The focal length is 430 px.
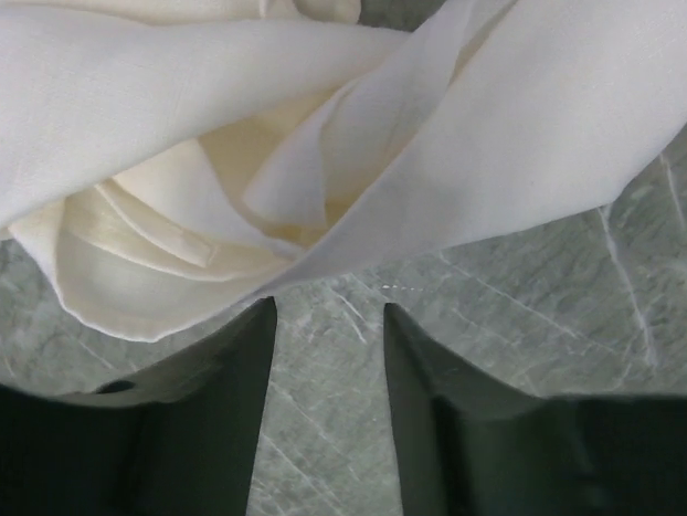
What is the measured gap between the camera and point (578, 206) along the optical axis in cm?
15.4

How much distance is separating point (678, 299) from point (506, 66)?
6.45 inches

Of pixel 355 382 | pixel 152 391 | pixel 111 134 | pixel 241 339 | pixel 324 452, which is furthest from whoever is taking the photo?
pixel 324 452

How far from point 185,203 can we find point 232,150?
27mm

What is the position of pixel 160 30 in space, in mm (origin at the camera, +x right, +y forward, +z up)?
(-53, 124, 66)

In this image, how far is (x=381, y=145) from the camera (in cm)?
12.5

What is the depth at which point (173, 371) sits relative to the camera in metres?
0.085

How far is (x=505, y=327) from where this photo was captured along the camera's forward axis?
0.229 meters

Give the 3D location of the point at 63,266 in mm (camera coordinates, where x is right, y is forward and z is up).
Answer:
(-104, 160, -3)

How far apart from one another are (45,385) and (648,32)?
35.4 centimetres

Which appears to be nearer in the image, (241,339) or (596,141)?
(241,339)

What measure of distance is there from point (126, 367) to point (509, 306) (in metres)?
0.225

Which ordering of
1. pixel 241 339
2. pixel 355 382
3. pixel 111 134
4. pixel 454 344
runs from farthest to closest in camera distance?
pixel 355 382 > pixel 454 344 > pixel 111 134 > pixel 241 339

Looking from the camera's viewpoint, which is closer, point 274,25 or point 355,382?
point 274,25

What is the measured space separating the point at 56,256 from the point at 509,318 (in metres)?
0.206

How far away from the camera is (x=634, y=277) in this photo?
0.684ft

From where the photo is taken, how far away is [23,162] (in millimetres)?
132

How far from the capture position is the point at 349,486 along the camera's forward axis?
315mm

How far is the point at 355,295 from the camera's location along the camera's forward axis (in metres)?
0.223

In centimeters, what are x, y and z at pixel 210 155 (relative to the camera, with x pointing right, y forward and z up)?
(-4.1, 13.5, 3.2)

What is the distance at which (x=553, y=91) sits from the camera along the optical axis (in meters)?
0.139

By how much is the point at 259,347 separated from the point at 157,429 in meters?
0.063

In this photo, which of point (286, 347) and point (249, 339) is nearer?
point (249, 339)
